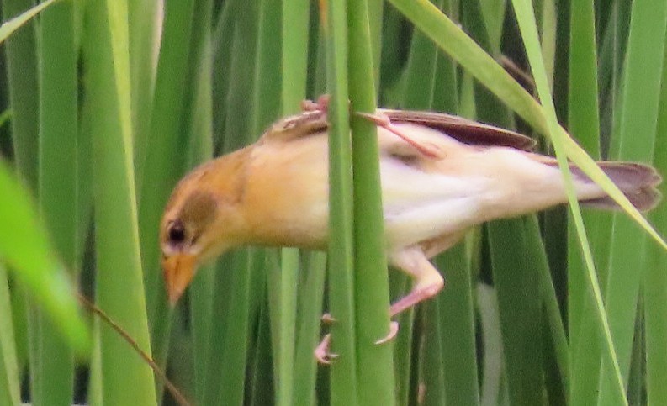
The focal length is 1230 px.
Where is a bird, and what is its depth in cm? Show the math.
Position in the image: (415, 192)
Edges: (166, 213), (653, 169)
Span in the image = sqrt((653 - 166)**2 + (213 - 169)**2) = 489 px
Actual span ~ 13.7 cm
Distance = focal length * actual span / span in the image = 1230 * 13.7 / 489 = 34.5 cm
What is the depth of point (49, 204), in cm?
30.7
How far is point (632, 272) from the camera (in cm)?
31.4
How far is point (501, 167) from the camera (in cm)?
35.7
